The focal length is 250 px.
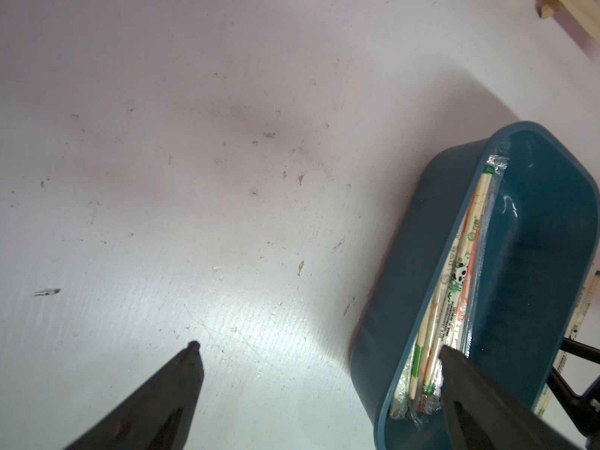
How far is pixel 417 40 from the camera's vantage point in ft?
0.629

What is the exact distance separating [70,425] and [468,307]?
0.309m

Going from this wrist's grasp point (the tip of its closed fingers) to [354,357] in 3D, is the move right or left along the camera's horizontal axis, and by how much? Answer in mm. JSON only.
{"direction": "right", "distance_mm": 38}

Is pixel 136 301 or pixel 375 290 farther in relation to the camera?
pixel 375 290

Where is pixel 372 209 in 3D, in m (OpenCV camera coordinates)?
(0.060, -0.012, 0.203)

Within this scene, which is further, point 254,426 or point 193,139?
point 254,426

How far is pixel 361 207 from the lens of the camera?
0.655 ft

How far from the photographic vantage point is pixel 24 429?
0.160 m

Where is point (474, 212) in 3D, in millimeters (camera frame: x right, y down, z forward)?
(150, -10, 205)

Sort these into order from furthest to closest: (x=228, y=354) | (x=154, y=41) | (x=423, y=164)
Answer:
(x=423, y=164) > (x=228, y=354) > (x=154, y=41)

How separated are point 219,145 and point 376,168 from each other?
11.8cm

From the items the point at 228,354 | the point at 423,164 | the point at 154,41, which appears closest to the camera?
the point at 154,41

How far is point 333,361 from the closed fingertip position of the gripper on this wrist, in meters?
0.136

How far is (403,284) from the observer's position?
179mm

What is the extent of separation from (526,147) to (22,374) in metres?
0.358

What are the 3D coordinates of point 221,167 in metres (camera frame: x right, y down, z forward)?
(-0.050, -0.035, 0.168)

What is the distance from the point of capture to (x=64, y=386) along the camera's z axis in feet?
0.533

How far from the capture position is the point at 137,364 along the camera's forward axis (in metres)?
0.172

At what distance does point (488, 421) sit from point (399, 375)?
96 mm

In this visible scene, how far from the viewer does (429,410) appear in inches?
8.89

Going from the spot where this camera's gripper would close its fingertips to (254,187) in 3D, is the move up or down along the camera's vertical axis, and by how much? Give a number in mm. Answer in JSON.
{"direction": "up", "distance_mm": 74}

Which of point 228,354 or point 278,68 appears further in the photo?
point 228,354

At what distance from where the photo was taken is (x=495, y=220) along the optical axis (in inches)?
9.64

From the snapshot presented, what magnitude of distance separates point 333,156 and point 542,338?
24.3cm

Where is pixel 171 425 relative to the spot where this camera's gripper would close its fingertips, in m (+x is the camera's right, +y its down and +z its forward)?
(-0.048, 0.011, -0.011)

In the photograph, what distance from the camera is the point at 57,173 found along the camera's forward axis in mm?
146

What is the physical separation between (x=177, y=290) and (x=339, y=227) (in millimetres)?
121
